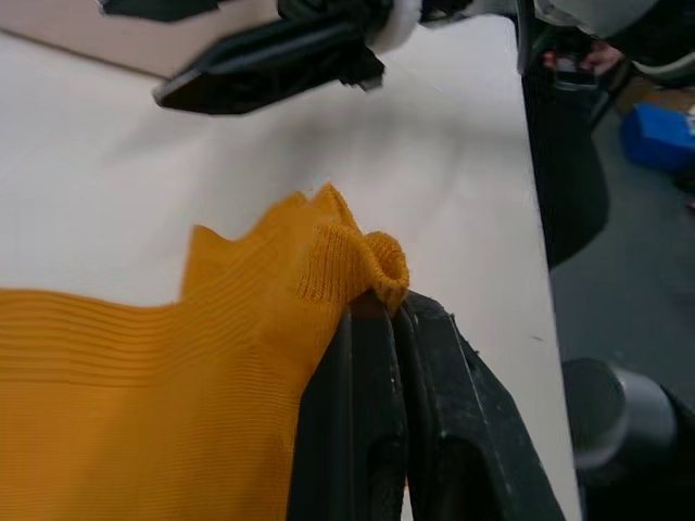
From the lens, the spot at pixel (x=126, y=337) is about 164 mm away.
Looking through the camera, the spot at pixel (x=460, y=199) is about 259 mm away.
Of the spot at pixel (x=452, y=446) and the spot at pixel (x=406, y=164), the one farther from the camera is the spot at pixel (x=406, y=164).
